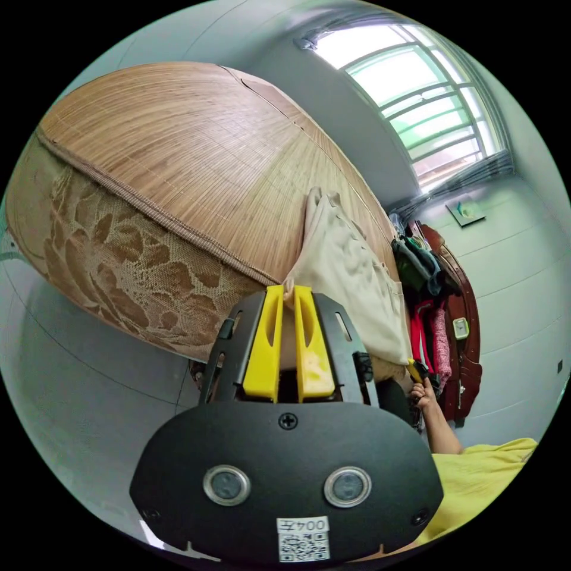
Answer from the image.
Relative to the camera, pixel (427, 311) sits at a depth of 114.7 centimeters.
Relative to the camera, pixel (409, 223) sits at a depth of 220.7 centimeters.
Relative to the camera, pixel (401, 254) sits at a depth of 111.0 centimeters.
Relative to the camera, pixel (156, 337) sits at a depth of 25.3 centimeters.
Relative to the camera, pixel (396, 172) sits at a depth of 187.1 centimeters.
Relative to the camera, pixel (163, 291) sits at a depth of 19.9 centimeters.
